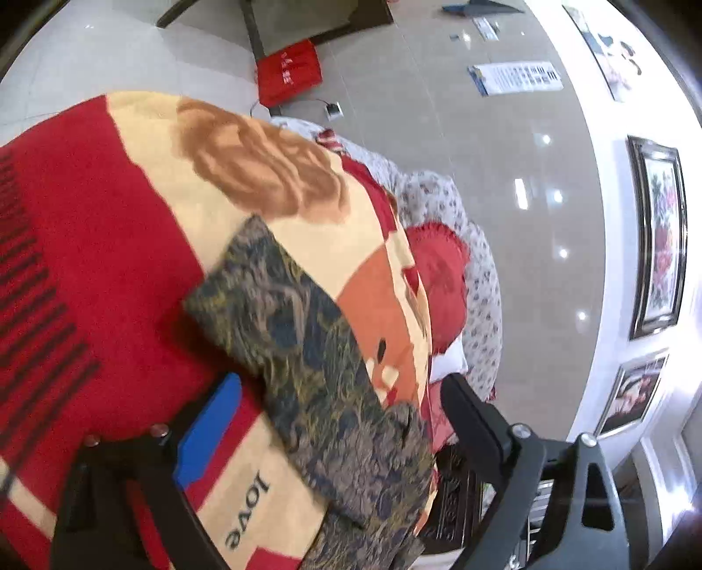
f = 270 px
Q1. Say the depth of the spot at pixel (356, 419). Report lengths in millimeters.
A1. 269 mm.

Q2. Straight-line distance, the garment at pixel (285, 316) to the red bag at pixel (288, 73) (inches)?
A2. 58.0 in.

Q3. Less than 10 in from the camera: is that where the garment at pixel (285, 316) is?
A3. Yes.

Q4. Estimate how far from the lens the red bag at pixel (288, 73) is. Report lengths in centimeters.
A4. 100.2 cm.

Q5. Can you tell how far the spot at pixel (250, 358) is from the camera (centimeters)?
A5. 12.7 cm.

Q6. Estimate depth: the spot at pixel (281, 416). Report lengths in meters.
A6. 0.151 m.

